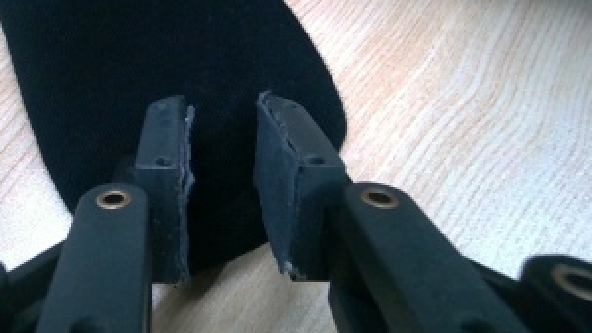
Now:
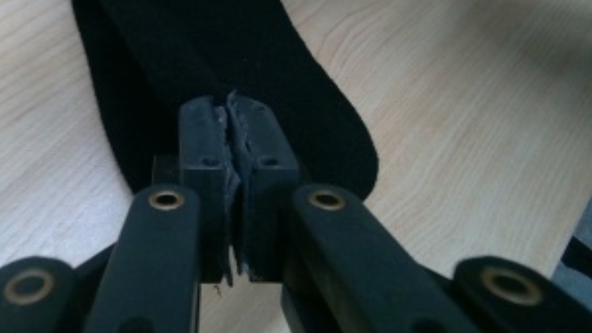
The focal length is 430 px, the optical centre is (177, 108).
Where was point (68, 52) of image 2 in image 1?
out of view
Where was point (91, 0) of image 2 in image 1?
out of view
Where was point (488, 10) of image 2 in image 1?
out of view
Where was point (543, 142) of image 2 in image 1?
out of view
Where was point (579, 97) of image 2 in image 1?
out of view
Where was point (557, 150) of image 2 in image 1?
out of view
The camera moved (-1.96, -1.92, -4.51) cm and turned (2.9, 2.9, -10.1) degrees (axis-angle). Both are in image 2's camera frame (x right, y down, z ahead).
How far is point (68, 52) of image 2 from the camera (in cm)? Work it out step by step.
Same point in image 1: out of view, so can't triangulate
Depth by eye ≈ 18.8 cm
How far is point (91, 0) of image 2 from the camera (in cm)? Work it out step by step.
Same point in image 1: out of view, so can't triangulate
Depth by eye ≈ 20.0 cm
